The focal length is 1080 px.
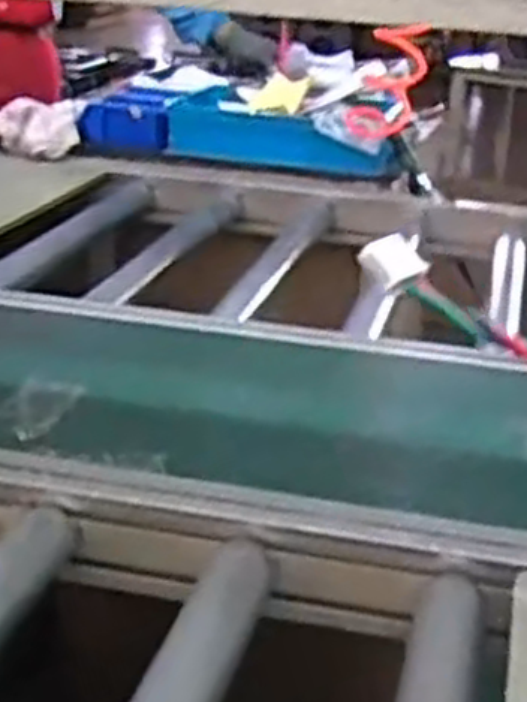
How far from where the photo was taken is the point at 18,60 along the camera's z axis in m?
2.424

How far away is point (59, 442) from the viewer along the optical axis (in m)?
0.876

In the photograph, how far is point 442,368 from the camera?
102.8 cm

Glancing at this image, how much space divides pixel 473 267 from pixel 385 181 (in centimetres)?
20.1

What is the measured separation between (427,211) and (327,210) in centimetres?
15.5

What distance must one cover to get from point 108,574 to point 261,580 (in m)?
0.143

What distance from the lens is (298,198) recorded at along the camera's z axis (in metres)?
1.786

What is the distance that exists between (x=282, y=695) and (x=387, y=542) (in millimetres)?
841

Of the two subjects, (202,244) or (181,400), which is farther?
(202,244)

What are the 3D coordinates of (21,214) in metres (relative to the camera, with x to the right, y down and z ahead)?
(-0.362, -0.205, 1.646)

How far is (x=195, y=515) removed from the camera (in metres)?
0.793

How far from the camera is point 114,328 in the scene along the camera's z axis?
1.110 metres

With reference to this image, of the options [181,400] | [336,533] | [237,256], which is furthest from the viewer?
[237,256]

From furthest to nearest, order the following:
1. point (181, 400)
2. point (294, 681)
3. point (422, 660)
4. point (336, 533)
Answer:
point (294, 681)
point (181, 400)
point (336, 533)
point (422, 660)

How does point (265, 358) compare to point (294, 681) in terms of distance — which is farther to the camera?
point (294, 681)

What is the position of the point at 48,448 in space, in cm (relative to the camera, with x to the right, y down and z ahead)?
(-16.7, 7.6, 85.8)

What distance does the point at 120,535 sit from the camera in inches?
31.76

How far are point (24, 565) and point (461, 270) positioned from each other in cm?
114.1

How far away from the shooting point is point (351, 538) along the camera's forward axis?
760 millimetres

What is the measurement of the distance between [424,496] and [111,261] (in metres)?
1.116

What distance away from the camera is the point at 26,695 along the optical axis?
1.582m

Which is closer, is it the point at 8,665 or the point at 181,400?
the point at 181,400

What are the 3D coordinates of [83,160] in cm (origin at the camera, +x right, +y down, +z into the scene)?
(-30.0, -31.8, 182.1)
